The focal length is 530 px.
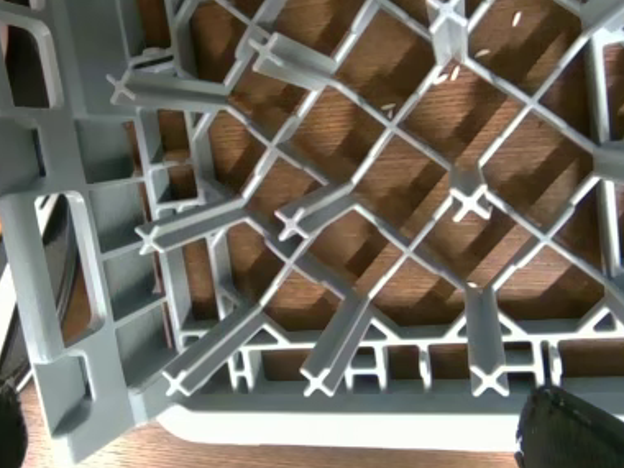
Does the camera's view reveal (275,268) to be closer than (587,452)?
No

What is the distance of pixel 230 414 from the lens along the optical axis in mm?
262

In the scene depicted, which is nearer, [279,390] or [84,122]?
[84,122]

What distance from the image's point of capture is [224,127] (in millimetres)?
266

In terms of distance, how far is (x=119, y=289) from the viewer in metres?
0.25

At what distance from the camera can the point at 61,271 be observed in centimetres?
30.0

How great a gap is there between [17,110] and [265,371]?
0.17 metres

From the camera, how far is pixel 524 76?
22.9 cm

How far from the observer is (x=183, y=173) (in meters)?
0.27

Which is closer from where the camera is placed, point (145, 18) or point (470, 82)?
point (470, 82)

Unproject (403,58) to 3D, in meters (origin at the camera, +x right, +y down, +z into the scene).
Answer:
(0.040, -0.079, 0.239)

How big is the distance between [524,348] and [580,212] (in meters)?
0.06

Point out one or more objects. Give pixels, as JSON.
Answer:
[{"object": "grey rack", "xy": [468, 181]}]

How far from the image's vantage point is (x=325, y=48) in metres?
0.25

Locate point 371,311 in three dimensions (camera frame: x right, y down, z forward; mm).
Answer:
(27, 35, 248)

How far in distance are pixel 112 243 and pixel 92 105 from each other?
0.06m

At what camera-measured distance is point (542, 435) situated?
9.3cm

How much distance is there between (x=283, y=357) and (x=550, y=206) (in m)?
0.14
